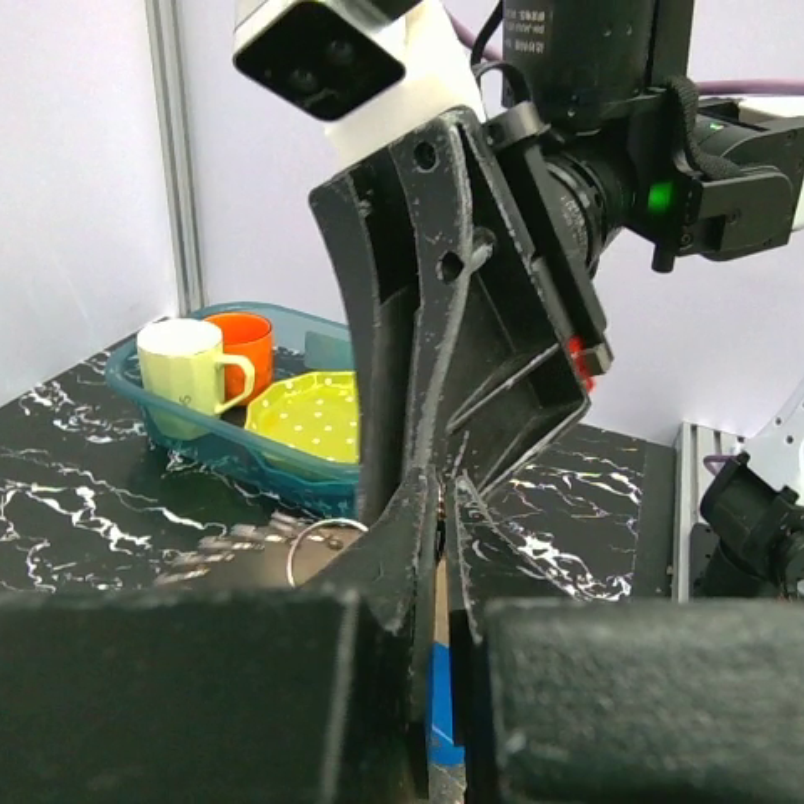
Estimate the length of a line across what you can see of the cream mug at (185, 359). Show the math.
Actual size ≈ 11.9 cm
Edge pixels: (138, 339), (252, 387)
Size in pixels = √((252 - 138)² + (387 - 339)²) = 124 px
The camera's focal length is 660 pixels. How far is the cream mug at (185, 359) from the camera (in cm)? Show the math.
Depth = focal length · actual size / size in pixels = 660 · 11.9 / 124 = 63.3 cm
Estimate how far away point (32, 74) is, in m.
0.66
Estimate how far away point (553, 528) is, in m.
0.66
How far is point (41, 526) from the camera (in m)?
0.58
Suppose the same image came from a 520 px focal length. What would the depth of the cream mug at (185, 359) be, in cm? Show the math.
Depth = focal length · actual size / size in pixels = 520 · 11.9 / 124 = 49.9 cm
